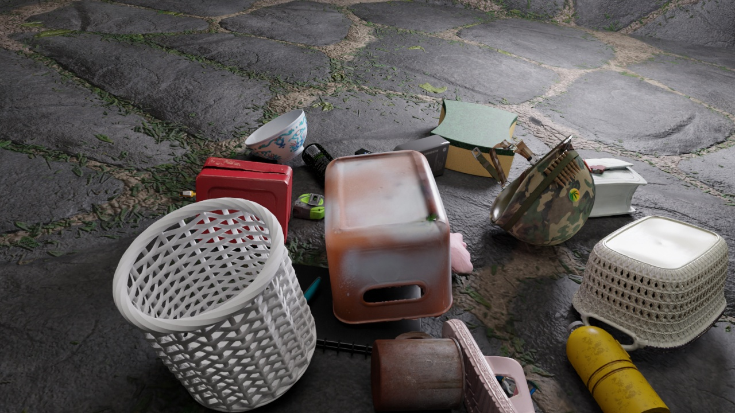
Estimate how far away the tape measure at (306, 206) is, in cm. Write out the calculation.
Edges: (293, 207), (324, 207)
Actual span ≈ 6.0 cm
Apparent span = 324 − 293 = 31 px
Focal length ≈ 530 px
Distance = focal length × actual span / apparent span = 530 × 6.0 / 31 = 102.6 cm
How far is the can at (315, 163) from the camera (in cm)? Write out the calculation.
Edges: (302, 151), (324, 178)
Actual span ≈ 7.4 cm
Apparent span = √((324 − 302)² + (178 − 151)²) = 35 px
Distance = focal length × actual span / apparent span = 530 × 7.4 / 35 = 112.1 cm
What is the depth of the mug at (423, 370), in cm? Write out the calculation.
Edges: (370, 374), (465, 374)
Actual span ≈ 12.2 cm
Apparent span = 465 − 370 = 95 px
Distance = focal length × actual span / apparent span = 530 × 12.2 / 95 = 68.1 cm
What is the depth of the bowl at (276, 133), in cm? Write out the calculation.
Edges: (246, 147), (305, 113)
Actual span ≈ 14.7 cm
Apparent span = √((305 − 246)² + (147 − 113)²) = 68 px
Distance = focal length × actual span / apparent span = 530 × 14.7 / 68 = 114.6 cm
